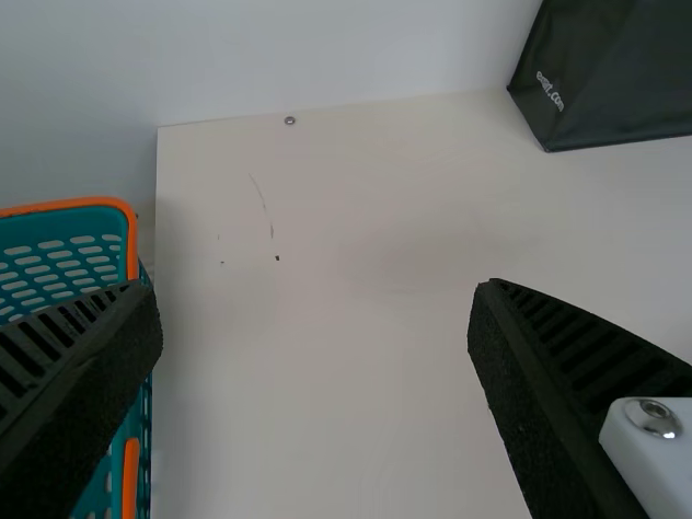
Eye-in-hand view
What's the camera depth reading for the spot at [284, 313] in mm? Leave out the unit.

421

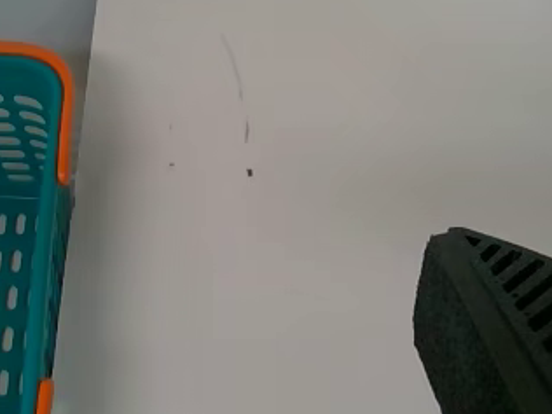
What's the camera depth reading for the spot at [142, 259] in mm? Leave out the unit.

465

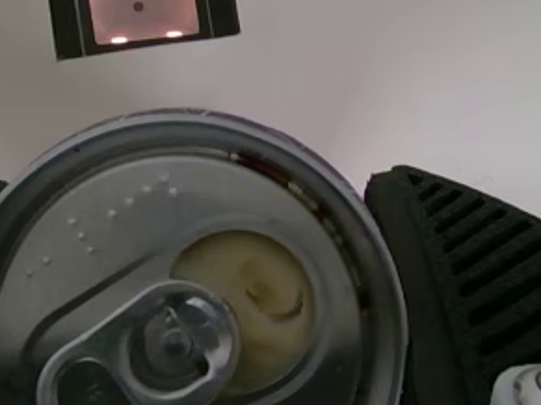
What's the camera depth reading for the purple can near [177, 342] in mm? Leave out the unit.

89

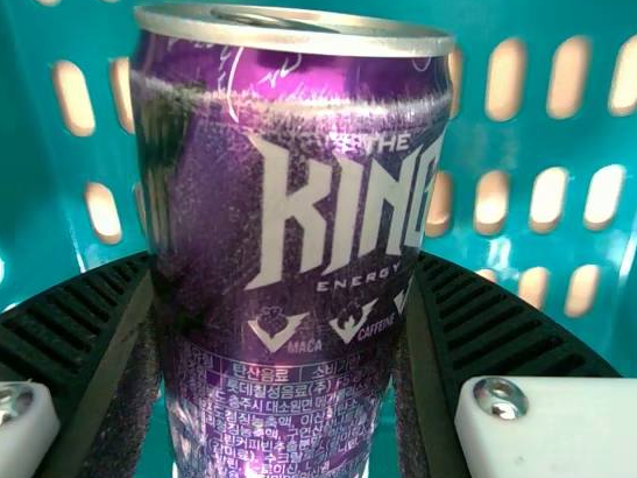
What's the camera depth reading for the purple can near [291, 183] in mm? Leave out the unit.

68

